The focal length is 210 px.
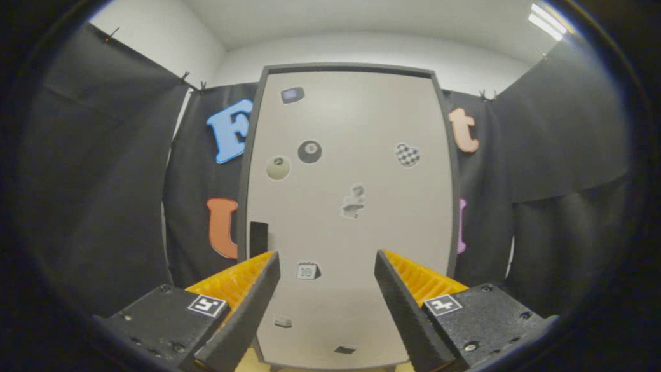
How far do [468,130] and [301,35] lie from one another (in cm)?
202.6

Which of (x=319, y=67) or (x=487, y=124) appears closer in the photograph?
(x=319, y=67)

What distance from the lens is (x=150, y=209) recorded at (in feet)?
2.724

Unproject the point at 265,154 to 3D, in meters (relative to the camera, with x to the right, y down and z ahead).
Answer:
(-0.118, -0.066, 0.364)

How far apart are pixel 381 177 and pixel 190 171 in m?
1.131

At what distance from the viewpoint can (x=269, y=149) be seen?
0.365 m

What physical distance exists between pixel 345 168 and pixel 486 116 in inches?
43.66

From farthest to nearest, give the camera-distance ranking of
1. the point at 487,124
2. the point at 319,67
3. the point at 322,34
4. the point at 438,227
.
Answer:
the point at 322,34 > the point at 487,124 > the point at 319,67 > the point at 438,227

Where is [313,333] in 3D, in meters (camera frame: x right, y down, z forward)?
(-0.030, 0.339, 0.314)

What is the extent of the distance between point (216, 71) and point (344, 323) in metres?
2.563

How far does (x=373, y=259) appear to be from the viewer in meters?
0.325

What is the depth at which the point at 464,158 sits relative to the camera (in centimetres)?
106.8

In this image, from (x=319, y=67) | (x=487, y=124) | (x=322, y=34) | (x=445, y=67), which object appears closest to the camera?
(x=319, y=67)

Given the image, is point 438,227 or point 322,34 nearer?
point 438,227

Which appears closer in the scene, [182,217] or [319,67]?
[319,67]

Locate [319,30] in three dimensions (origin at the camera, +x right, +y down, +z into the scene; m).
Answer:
(-0.101, -1.903, 1.619)

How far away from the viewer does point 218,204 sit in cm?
98.8

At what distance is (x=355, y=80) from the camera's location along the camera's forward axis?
0.380 metres

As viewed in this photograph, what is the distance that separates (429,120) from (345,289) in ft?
1.276

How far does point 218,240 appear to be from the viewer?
94.3 centimetres

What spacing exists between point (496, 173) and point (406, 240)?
95.0 cm

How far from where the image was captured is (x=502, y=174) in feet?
2.656

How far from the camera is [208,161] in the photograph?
105.4cm
